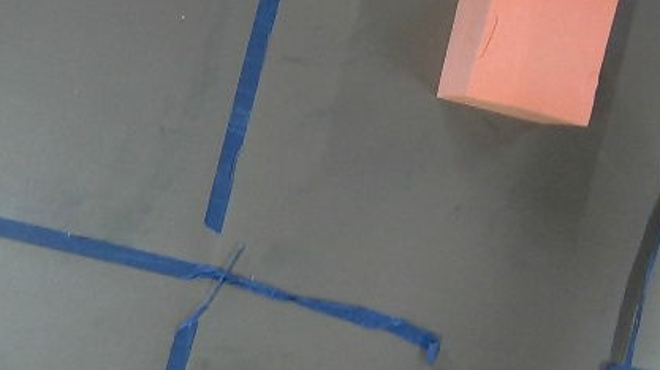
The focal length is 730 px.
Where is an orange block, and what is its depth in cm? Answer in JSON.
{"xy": [531, 32], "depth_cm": 33.0}
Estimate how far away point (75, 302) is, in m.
0.38
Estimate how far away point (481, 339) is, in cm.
40.6
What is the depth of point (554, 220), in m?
0.40
